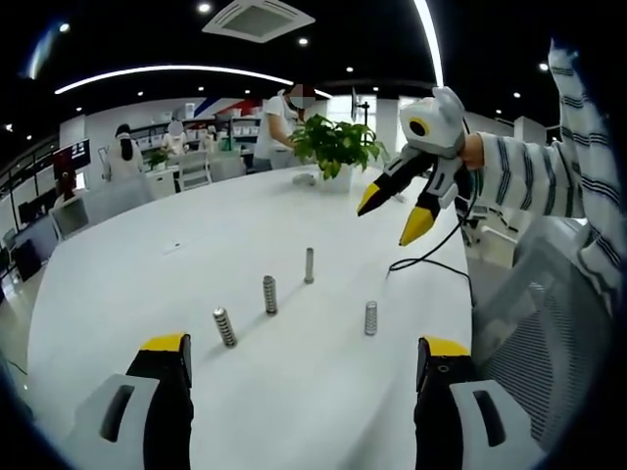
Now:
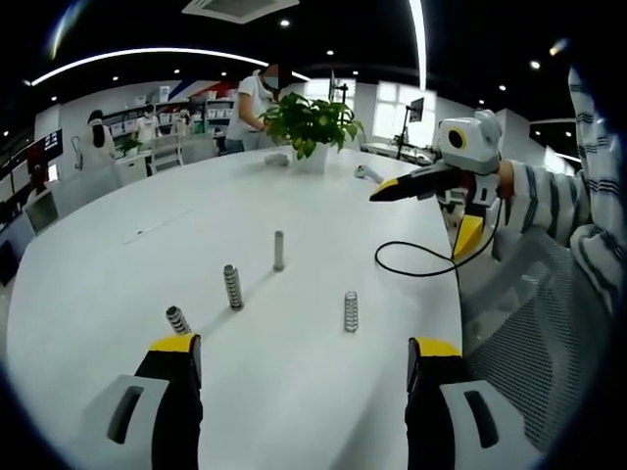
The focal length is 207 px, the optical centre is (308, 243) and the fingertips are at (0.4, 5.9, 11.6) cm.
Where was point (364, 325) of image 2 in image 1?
[382, 331]
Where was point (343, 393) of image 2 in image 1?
[360, 390]
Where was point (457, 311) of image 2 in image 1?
[468, 319]
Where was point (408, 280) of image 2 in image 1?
[424, 292]
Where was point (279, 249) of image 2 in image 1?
[310, 263]
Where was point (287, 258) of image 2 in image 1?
[316, 271]
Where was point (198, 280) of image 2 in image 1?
[234, 291]
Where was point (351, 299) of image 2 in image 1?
[371, 307]
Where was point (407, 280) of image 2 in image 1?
[423, 292]
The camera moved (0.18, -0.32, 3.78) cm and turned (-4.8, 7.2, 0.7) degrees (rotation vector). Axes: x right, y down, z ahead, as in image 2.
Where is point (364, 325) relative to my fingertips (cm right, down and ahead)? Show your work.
In image 1: (382, 331)
Lens distortion: too large to triangulate
Depth by eye ≈ 21.6 cm
Right of the camera ≈ 6.4 cm
Down from the camera ≈ 9.3 cm
From the fingertips = (right, down, depth) − fingertips = (6.4, 9.3, 21.6) − (0.4, 5.9, 11.6) = (6.0, 3.4, 10.0) cm
Between the fingers? no
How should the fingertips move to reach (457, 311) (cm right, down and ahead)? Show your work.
In image 1: (468, 319)
Lens distortion: too large to triangulate
Depth by eye ≈ 22.9 cm
Right of the camera ≈ 21.4 cm
Down from the camera ≈ 9.8 cm
From the fingertips = (right, down, depth) − fingertips = (21.4, 9.8, 22.9) − (0.4, 5.9, 11.6) = (21.0, 3.9, 11.3) cm
Between the fingers? no
